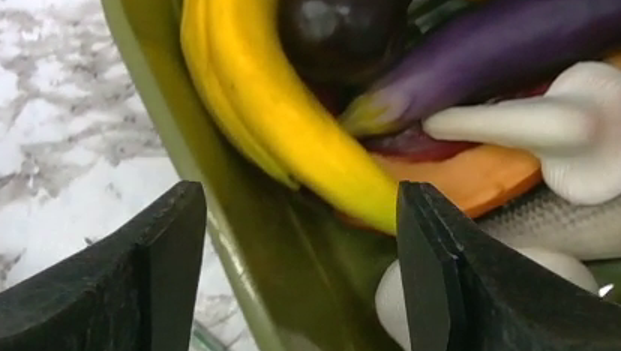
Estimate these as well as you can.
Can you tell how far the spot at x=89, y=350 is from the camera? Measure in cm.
Roughly 8.2 cm.
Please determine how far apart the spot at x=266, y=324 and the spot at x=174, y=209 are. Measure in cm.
Roughly 9.7 cm.
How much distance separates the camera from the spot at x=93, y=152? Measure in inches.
Roughly 17.0 in.
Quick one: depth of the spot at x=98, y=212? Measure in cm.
Roughly 42.4 cm.
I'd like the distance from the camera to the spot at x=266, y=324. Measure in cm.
Roughly 21.3 cm.
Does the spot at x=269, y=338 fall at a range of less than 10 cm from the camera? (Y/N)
N.
